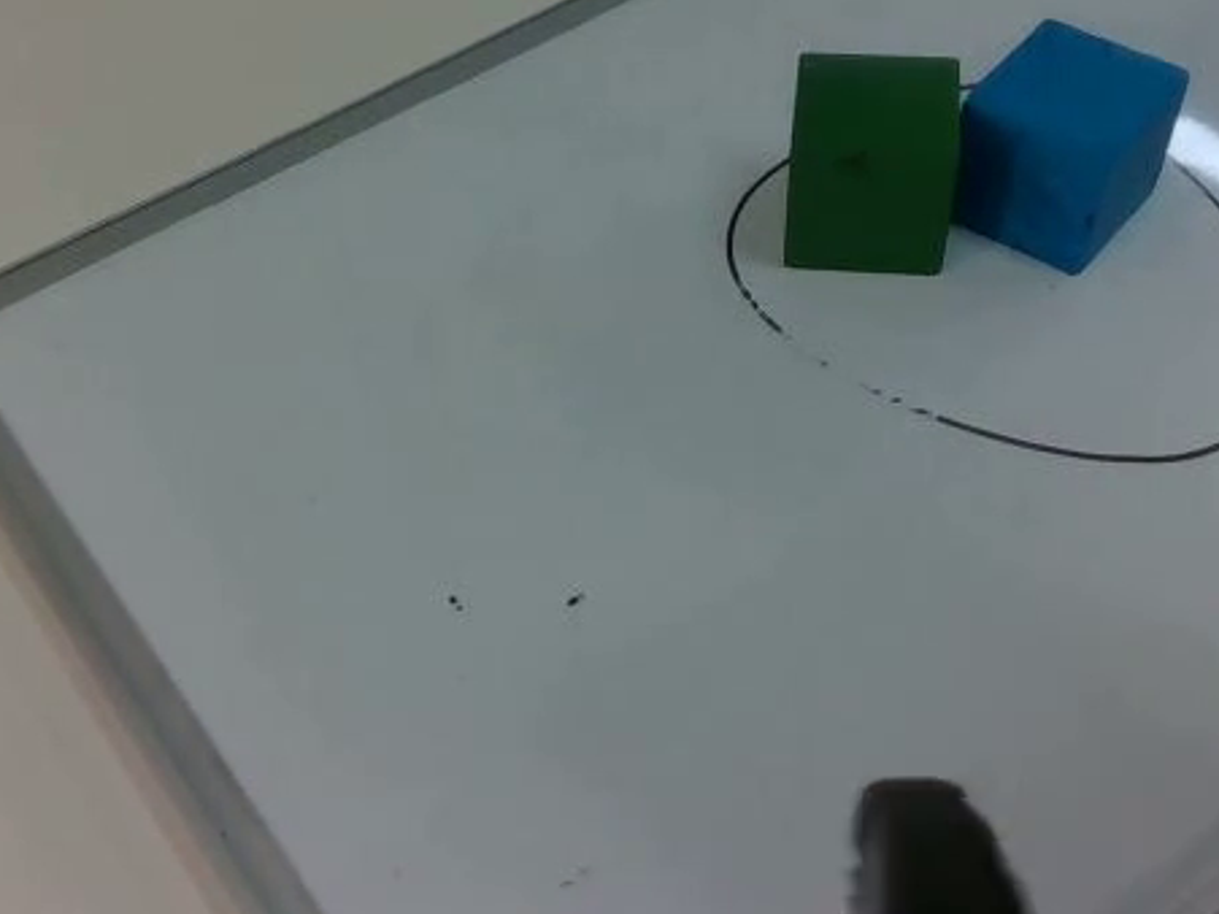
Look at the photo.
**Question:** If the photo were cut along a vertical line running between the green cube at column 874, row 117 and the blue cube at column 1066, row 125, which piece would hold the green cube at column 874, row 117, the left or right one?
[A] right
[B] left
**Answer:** B

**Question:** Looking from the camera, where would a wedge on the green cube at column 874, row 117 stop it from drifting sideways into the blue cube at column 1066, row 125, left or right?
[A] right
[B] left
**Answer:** A

